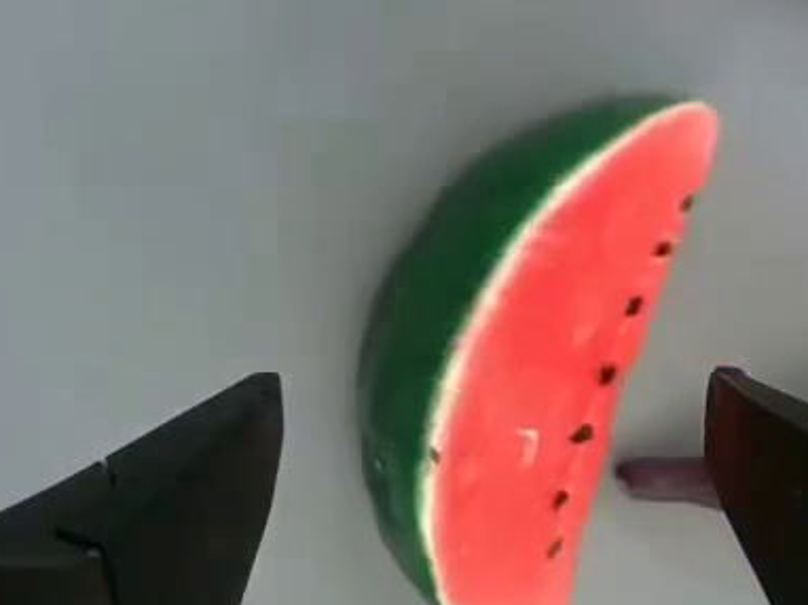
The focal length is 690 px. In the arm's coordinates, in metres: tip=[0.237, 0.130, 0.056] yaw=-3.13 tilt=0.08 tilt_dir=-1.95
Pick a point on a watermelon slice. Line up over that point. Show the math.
Watermelon slice: pixel (531, 373)
Where the gripper would land: (492, 344)
Offset right in the image ≈ 0.009 m
Offset up in the image ≈ -0.010 m
Image right, in the arm's axes = (cos(yaw), sin(yaw)) = (cos(-3.13), sin(-3.13)) = (-1.000, -0.012)
Image up, in the arm's axes = (-sin(yaw), cos(yaw)) = (0.012, -1.000)
Move = offset right × image right + offset up × image up = 0.009 × (-1.000, -0.012) + (-0.010) × (0.012, -1.000) = (-0.009, 0.010) m
Target = tip + move = (0.237, 0.130) + (-0.009, 0.010) = (0.228, 0.140) m
Distance to move = √((-0.009)² + 0.010²) = 0.013 m
Lined up already (within 0.02 m)? 0.013 < 0.02, so yes
